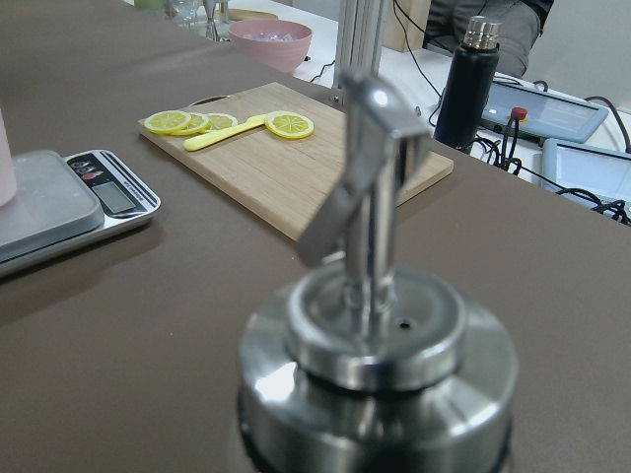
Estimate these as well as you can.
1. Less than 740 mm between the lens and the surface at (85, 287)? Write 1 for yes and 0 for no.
1
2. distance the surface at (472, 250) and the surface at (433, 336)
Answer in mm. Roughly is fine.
337 mm
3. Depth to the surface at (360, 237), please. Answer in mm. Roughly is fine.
134 mm
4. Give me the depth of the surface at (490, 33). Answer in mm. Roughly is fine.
691 mm
